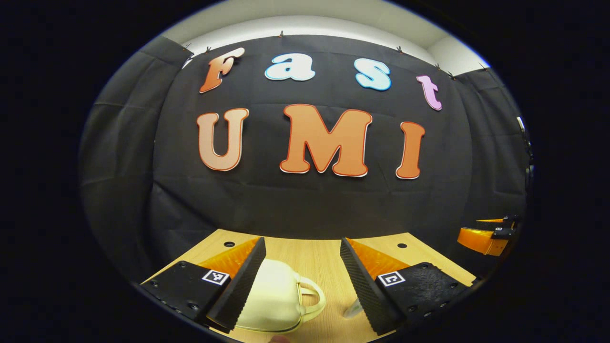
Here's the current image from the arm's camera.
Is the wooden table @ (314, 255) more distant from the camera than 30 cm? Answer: yes
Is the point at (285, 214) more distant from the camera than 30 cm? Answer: yes
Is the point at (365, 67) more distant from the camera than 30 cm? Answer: yes
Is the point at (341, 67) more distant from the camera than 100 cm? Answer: no
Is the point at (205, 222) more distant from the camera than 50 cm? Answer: yes
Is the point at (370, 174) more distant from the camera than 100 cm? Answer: no
